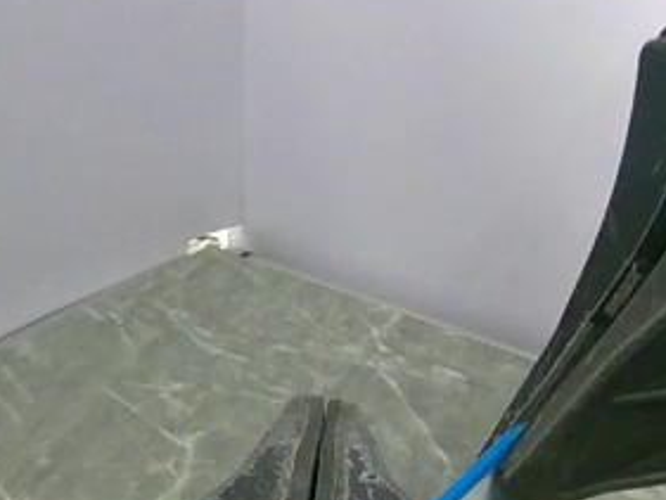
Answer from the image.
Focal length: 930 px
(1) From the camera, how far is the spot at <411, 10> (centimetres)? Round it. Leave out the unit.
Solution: 79
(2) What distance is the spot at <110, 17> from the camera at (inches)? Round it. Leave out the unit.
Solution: 30
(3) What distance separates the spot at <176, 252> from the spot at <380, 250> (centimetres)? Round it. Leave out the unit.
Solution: 20
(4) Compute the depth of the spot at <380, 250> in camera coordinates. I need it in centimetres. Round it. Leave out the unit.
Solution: 89
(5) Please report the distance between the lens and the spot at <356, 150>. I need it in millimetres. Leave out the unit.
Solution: 867
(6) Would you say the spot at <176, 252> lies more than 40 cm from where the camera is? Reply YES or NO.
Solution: YES.
